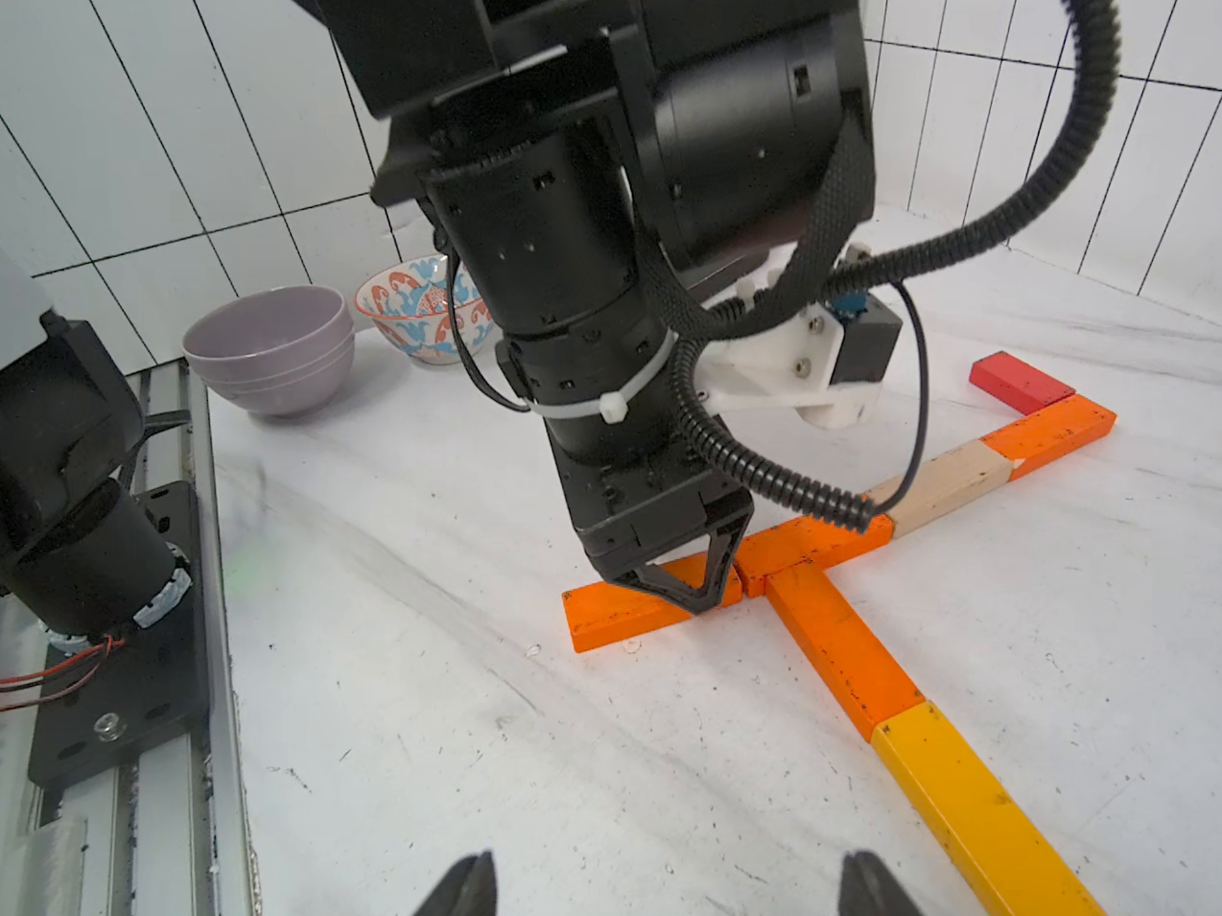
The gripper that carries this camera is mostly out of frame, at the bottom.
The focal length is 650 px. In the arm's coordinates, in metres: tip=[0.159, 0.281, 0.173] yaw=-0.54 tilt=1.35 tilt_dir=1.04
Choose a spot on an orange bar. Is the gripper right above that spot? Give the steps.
Orange bar: pixel (874, 691)
Going straight down, the gripper lands: below the picture
Offset right in the picture ≈ 0.080 m
Offset up in the picture ≈ 0.132 m
Picture right, in the arm's axes = (cos(yaw), sin(yaw)) = (cos(-0.54), sin(-0.54)) = (0.858, -0.514)
Picture up, in the arm's axes = (-sin(yaw), cos(yaw)) = (0.514, 0.858)
Move = offset right · picture right + offset up · picture up = 0.080 · (0.858, -0.514) + 0.132 · (0.514, 0.858) = (0.136, 0.072) m
Goal = tip + move = (0.159, 0.281) + (0.136, 0.072) = (0.295, 0.353) m
Length of the move = √(0.136² + 0.072²) = 0.154 m
Lined up (within 0.02 m)? 0.154 ≥ 0.02, so no
